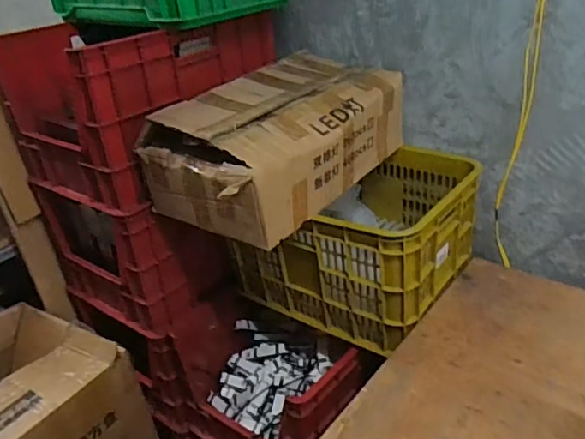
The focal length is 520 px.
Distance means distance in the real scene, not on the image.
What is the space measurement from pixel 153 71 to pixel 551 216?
0.91 m

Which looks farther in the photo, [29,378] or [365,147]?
[29,378]

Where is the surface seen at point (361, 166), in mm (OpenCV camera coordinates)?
(153, -116, 1156)

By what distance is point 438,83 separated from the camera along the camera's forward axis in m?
1.19

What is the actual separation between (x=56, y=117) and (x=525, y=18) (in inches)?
42.54

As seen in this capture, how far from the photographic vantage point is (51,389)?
3.886ft

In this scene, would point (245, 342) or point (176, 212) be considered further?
point (245, 342)

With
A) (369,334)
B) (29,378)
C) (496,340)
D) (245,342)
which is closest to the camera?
(496,340)

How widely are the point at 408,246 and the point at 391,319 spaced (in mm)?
175

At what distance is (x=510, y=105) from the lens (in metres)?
1.11

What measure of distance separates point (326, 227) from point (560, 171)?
51.5cm

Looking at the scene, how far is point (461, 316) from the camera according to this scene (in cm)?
107.9

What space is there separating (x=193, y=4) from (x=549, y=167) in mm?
808

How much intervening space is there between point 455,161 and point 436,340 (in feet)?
1.36

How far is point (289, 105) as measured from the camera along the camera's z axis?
1.05 metres

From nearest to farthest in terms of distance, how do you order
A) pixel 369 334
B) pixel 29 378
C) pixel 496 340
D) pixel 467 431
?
pixel 467 431 < pixel 496 340 < pixel 369 334 < pixel 29 378

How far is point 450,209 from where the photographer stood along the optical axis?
106.6cm

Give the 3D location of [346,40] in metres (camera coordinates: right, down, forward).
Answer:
(0.134, -0.443, 1.298)

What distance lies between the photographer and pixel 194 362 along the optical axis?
133.4 cm

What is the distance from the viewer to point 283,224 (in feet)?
3.12

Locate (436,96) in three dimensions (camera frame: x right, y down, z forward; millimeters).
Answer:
(332, -283, 1204)

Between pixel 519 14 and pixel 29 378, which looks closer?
pixel 519 14

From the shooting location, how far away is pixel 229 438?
132.8 centimetres
